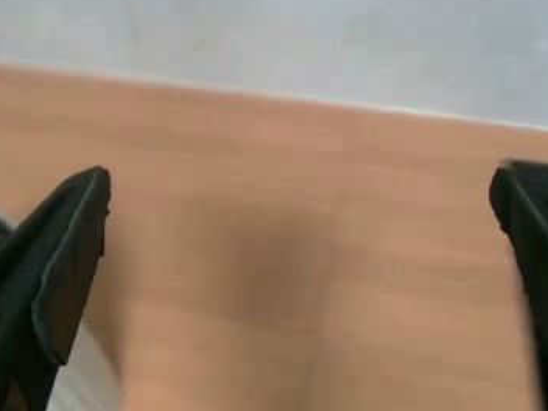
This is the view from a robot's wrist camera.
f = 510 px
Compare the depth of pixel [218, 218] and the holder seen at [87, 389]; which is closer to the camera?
holder seen at [87, 389]
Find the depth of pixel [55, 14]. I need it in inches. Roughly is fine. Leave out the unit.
28
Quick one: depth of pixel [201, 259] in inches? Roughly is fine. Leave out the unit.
22
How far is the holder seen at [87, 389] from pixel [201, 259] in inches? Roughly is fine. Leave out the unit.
8
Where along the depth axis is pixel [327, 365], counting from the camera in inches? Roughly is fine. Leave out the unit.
19
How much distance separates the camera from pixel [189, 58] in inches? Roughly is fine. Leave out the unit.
28
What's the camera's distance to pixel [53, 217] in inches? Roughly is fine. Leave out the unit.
4
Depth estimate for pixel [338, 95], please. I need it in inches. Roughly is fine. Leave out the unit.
28
